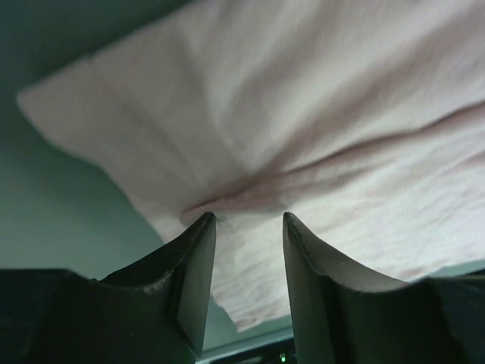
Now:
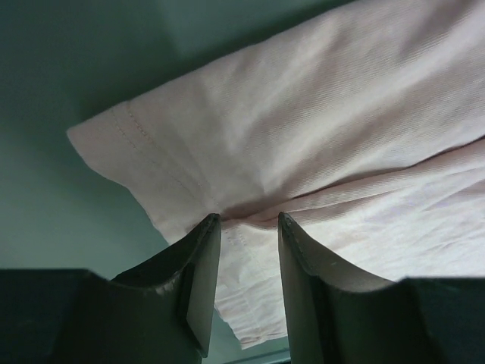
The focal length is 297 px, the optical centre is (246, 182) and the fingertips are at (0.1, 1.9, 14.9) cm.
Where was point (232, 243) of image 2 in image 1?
[224, 226]
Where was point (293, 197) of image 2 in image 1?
[290, 171]
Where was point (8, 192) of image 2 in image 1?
out of view
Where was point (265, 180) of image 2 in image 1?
[258, 152]
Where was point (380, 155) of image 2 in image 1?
[387, 119]
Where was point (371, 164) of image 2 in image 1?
[376, 130]
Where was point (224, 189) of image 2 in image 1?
[213, 164]
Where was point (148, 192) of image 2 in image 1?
[125, 169]
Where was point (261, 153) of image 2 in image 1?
[252, 119]
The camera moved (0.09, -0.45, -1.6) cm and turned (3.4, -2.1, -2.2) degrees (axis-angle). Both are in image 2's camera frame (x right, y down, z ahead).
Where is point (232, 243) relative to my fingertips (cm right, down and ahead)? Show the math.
Same point in image 1: (224, 226)
Lens distortion: small
Corrected for the turn = (224, 226) rotated by (-3.4, 2.1, 2.2) degrees = (233, 243)
Disparity in x = 233 − 232 = 1 px, too small to triangulate
Depth by eye ≈ 16.5 cm
Right of the camera = (x − centre x) × depth / focal length = (232 − 246) × 16.5 / 297 = -0.8 cm
Down from the camera = (y − centre y) × depth / focal length = (243 − 182) × 16.5 / 297 = 3.4 cm
From the fingertips = (right, down, depth) − fingertips = (-0.8, 3.4, 16.5) − (0.1, 1.9, 14.9) = (-0.9, 1.5, 1.6) cm
Is that point where the fingertips would close? no
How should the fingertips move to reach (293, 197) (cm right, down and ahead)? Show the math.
Same point in image 1: (290, 171)
Lens distortion: small
Corrected for the turn = (290, 171) rotated by (-3.4, 2.1, 2.2) degrees = (301, 191)
Disparity in x = 301 − 293 = 8 px, too small to triangulate
Depth by eye ≈ 14.6 cm
Right of the camera = (x − centre x) × depth / focal length = (293 − 246) × 14.6 / 297 = 2.3 cm
Down from the camera = (y − centre y) × depth / focal length = (197 − 182) × 14.6 / 297 = 0.7 cm
From the fingertips = (right, down, depth) − fingertips = (2.3, 0.7, 14.6) − (0.1, 1.9, 14.9) = (2.2, -1.2, -0.3) cm
Is that point where the fingertips would close? maybe
